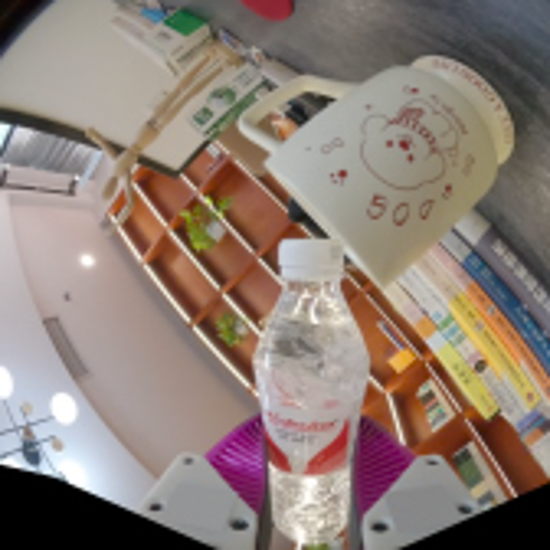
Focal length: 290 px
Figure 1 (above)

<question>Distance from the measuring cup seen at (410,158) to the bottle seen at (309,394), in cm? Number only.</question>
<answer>9.6</answer>
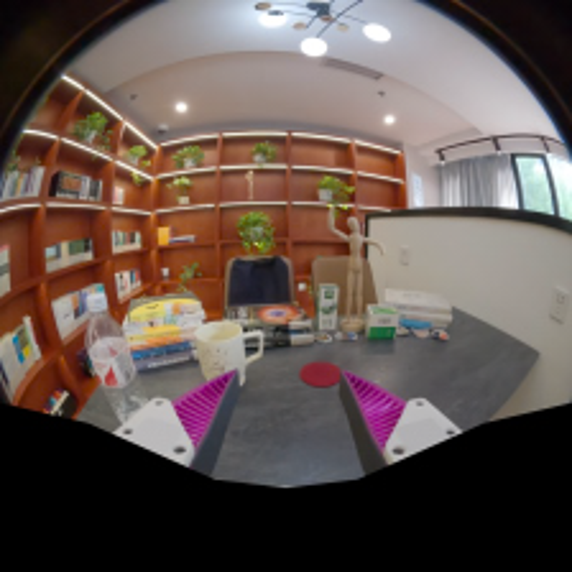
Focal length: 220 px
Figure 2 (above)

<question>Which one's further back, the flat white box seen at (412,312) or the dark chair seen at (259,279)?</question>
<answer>dark chair</answer>
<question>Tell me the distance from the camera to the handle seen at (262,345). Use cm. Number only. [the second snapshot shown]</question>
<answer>40.0</answer>
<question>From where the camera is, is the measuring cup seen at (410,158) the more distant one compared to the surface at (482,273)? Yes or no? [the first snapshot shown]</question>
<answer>No</answer>
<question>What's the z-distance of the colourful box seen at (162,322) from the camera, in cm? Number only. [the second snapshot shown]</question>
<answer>47.4</answer>
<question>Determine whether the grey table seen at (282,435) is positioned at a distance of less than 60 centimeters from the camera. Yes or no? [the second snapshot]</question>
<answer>Yes</answer>
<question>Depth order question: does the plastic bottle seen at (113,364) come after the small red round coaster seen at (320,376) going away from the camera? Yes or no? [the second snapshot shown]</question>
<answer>No</answer>
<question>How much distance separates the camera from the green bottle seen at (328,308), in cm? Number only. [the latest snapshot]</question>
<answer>61.4</answer>
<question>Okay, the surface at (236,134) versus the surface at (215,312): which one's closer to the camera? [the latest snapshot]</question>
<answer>surface at (236,134)</answer>
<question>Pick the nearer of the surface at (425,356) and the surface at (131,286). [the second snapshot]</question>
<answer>surface at (425,356)</answer>
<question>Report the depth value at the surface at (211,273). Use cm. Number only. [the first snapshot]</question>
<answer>252.2</answer>
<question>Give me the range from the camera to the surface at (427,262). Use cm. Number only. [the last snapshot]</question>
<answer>92.2</answer>
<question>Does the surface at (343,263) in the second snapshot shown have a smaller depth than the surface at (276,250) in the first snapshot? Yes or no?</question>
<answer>Yes</answer>
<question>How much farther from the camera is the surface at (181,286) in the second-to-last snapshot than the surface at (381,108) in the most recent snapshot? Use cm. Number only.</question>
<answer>109.0</answer>
